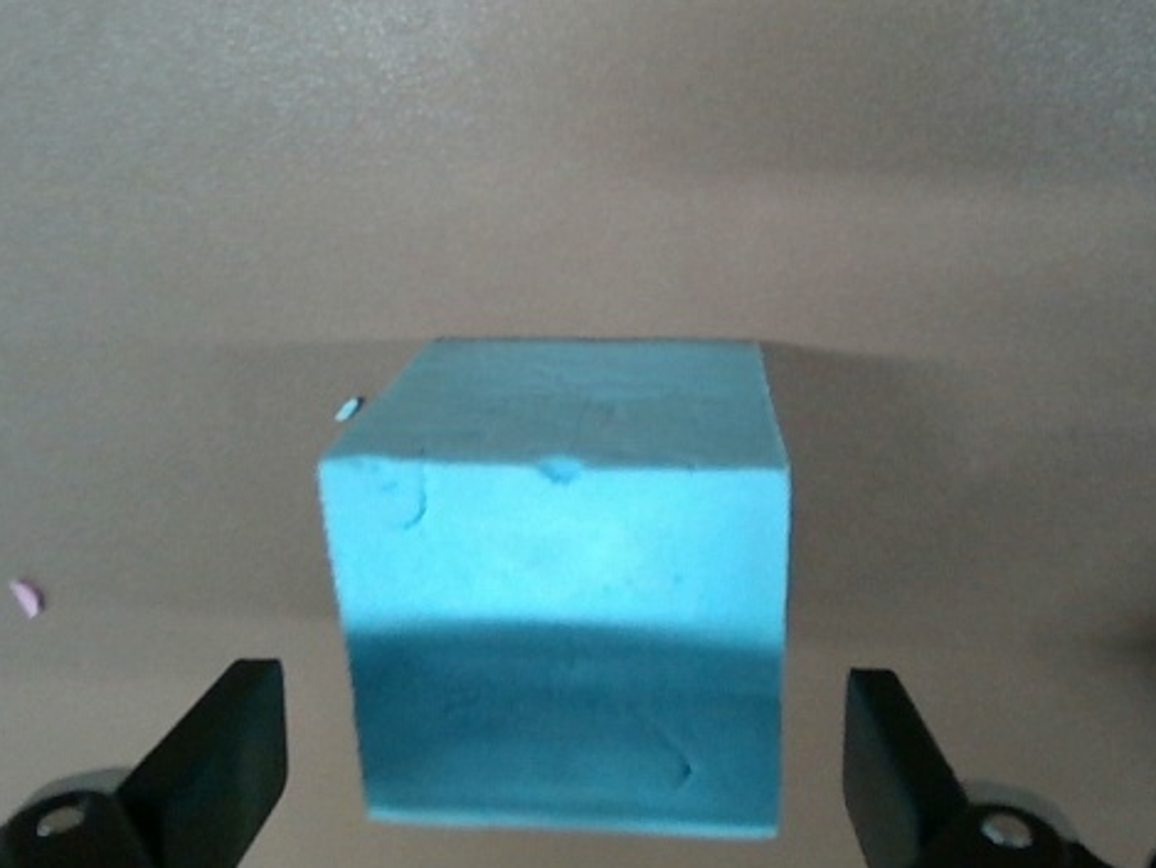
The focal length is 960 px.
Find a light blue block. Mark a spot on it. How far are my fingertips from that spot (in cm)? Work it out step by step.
Where the fingertips would meet: pixel (566, 714), depth ≈ 16.4 cm
Light blue block: pixel (555, 516), depth ≈ 12.6 cm
Forward = object depth - fingertip depth = 12.6 - 16.4 = -3.8 cm
Right of the fingertips ≈ 0.1 cm
Down from the fingertips ≈ -4.1 cm
Distance = √(forward² + right² + down²) = √((-3.8)² + 0.1² + (-4.1)²) = 5.6 cm
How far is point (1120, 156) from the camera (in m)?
0.162
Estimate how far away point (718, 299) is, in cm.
17.5
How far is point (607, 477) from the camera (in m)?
0.124
